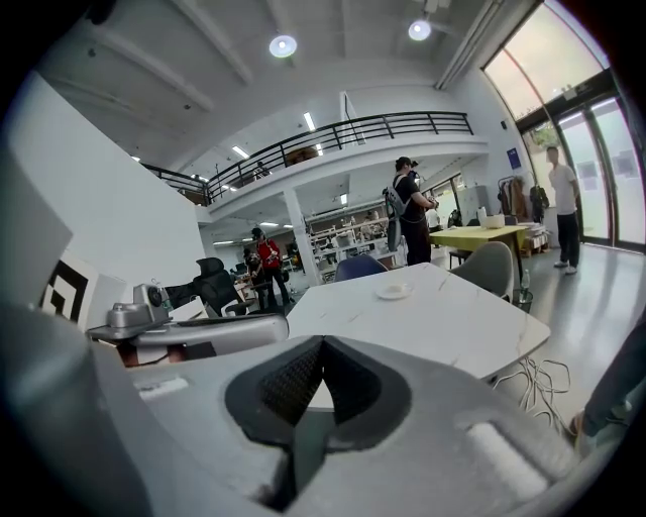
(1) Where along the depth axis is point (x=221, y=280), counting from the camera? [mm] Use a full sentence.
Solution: From the look of it, point (x=221, y=280) is 1334mm from the camera.
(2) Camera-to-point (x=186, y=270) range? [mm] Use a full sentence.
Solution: Point (x=186, y=270) lies at roughly 1100mm from the camera.
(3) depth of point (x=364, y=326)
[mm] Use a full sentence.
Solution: The depth of point (x=364, y=326) is 388mm.
